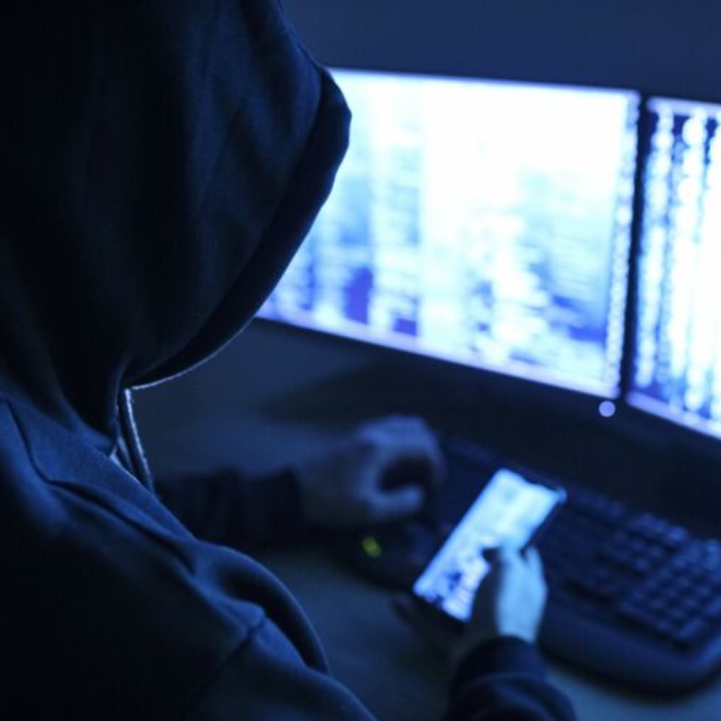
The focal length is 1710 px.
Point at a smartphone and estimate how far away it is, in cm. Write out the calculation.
Position in the image: (483, 532)
Endpoints: (428, 602), (535, 483)
Span in pixels = sqrt((535 - 428)^2 + (602 - 483)^2) = 160 px
Actual span: about 14.7 cm
Distance from the camera = focal length * actual span / span in pixels = 1710 * 14.7 / 160 = 157.1 cm
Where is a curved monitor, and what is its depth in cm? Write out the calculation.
Position in the image: (476, 228)
Endpoints: (315, 225), (629, 228)
Span in pixels = sqrt((629 - 315)^2 + (228 - 225)^2) = 314 px
Actual span: about 31.9 cm
Distance from the camera = focal length * actual span / span in pixels = 1710 * 31.9 / 314 = 173.7 cm
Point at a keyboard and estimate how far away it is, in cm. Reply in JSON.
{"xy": [600, 578], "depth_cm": 152.2}
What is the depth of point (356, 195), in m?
1.82
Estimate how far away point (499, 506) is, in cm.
161.0
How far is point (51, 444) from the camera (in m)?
1.17
